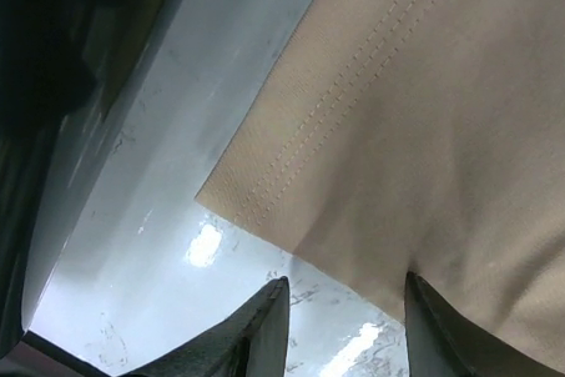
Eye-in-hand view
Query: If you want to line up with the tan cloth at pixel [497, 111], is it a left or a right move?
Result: right
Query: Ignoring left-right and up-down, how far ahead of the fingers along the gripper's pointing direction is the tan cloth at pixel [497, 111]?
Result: 2 centimetres
